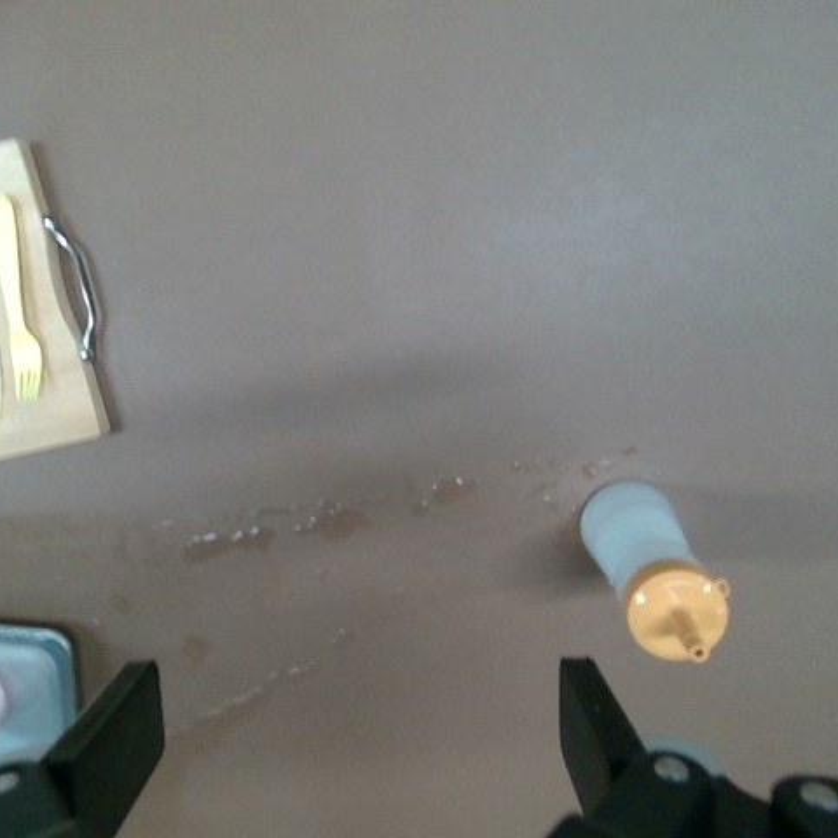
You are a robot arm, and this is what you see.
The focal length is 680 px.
The left/right displacement of the sauce bottle at x=646, y=559 relative to the tool tip is 15.1 centimetres to the right.
The approach depth from the fingertips to the sauce bottle at x=646, y=559 is about 21.9 centimetres.
